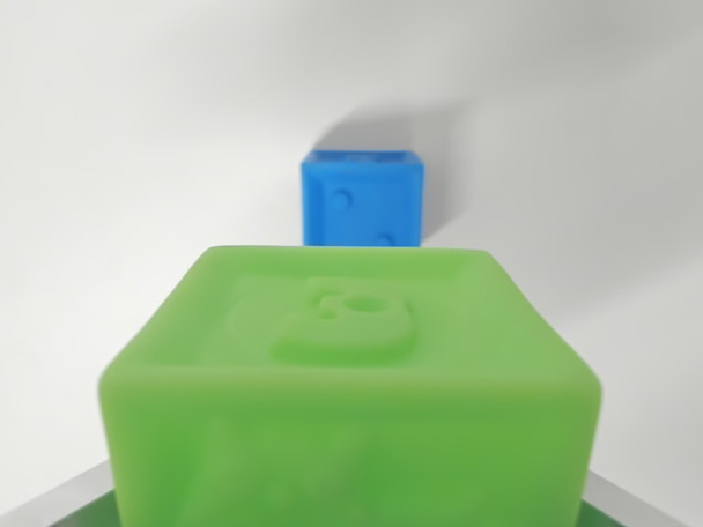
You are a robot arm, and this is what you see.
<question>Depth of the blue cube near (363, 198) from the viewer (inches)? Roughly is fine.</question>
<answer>around 10 in</answer>
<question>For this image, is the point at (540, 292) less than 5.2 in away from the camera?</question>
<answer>nope</answer>
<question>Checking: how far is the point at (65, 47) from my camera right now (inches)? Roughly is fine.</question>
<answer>around 11 in</answer>
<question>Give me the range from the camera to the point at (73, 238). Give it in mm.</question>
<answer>around 319 mm</answer>
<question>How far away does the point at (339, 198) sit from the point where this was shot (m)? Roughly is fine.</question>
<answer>around 0.26 m</answer>
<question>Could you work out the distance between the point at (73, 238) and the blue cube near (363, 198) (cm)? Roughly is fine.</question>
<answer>around 17 cm</answer>
